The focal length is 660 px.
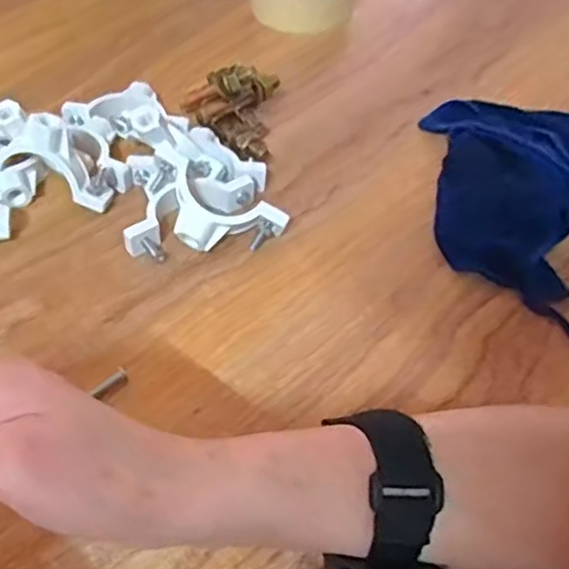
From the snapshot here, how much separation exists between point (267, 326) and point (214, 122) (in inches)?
6.72

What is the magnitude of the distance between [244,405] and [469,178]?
0.686 feet

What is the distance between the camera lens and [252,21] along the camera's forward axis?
57.9 centimetres

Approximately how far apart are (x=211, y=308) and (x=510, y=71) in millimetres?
329

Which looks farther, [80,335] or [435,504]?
[80,335]

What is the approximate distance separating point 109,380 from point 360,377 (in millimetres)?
132

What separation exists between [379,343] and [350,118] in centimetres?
20.0

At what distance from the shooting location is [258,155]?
444 mm

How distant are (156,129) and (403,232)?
16.6 centimetres

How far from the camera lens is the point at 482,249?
396 millimetres

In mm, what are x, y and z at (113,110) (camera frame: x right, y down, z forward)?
(-121, -119, 462)

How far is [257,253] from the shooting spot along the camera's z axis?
1.318 feet

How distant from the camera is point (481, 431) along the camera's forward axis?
0.254 meters

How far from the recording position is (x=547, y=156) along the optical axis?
437 mm

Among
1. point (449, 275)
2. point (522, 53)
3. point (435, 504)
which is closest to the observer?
point (435, 504)

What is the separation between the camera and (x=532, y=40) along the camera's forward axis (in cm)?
58.3

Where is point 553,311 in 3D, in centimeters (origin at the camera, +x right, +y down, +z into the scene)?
(14.8, 1.8, 39.1)

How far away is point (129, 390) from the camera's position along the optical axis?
0.331 meters

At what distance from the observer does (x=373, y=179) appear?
458 mm

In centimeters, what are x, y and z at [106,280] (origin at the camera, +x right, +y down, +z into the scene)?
(-10.6, -0.1, 37.9)

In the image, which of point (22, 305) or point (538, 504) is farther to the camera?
point (22, 305)

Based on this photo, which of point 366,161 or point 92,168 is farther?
point 366,161

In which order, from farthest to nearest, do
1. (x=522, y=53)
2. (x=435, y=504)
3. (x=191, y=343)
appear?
(x=522, y=53) > (x=191, y=343) > (x=435, y=504)
